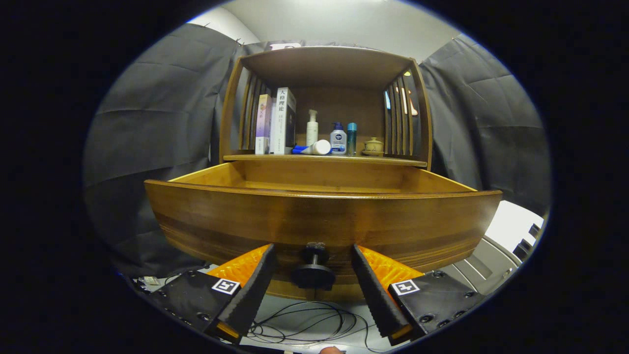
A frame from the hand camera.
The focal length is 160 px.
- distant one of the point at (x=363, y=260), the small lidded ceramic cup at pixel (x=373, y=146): the small lidded ceramic cup at pixel (x=373, y=146)
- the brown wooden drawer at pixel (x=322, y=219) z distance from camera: 132 mm
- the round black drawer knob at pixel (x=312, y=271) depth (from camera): 110 mm
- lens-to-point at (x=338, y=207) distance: 129 mm
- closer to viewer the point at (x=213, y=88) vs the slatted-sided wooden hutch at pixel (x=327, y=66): the slatted-sided wooden hutch at pixel (x=327, y=66)
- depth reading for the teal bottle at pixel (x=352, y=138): 574 mm
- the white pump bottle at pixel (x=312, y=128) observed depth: 564 mm
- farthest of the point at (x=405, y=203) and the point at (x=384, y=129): the point at (x=384, y=129)
